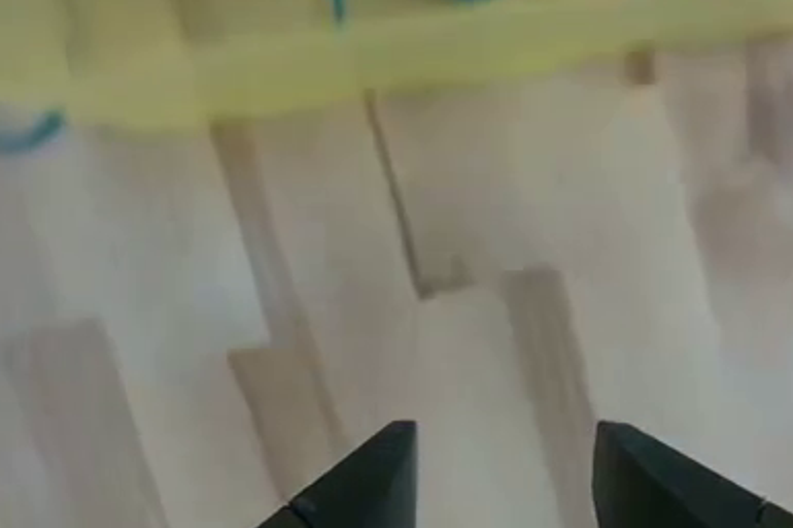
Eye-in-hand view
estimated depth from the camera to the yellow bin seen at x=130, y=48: 18 cm
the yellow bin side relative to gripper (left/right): left
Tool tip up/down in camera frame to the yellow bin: up
